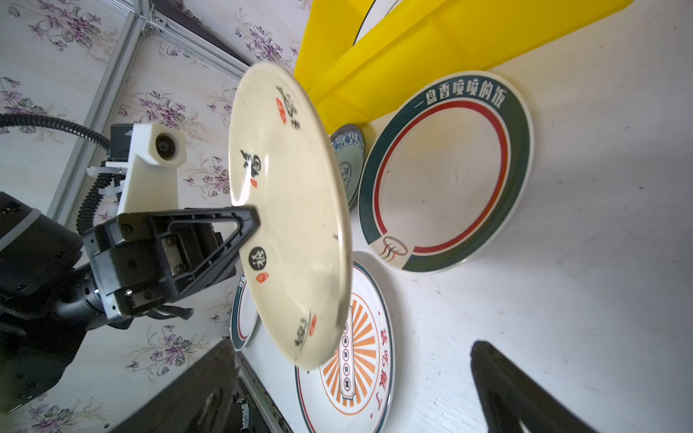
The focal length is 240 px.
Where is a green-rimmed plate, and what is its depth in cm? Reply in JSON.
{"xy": [446, 172], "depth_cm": 22.5}
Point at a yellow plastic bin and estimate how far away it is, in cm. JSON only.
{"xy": [436, 38], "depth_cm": 19.7}
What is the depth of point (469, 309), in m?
0.184
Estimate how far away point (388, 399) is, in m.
0.203
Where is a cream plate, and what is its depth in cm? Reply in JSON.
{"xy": [285, 178], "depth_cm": 14.8}
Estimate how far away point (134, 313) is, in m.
0.165
